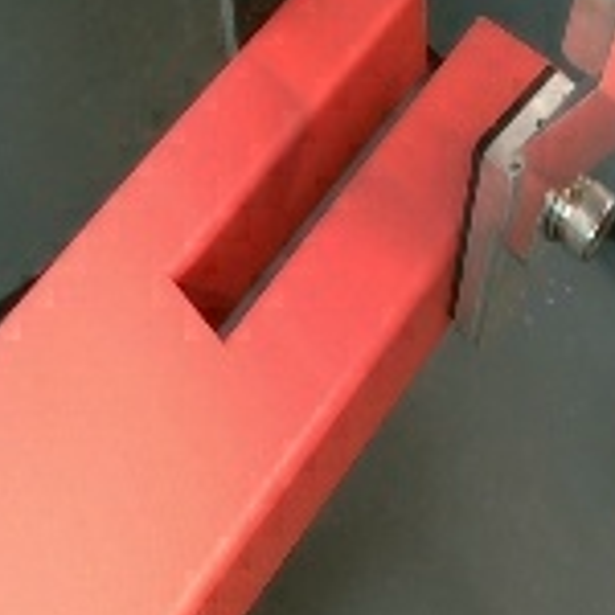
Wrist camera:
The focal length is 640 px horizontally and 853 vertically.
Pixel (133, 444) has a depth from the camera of 0.120 metres.
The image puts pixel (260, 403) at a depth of 0.119 metres.
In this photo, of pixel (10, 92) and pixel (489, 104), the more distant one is pixel (10, 92).
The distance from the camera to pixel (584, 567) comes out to 0.209 metres.
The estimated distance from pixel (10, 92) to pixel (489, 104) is 0.187 metres.
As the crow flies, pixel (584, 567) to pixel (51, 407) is 0.172 metres.
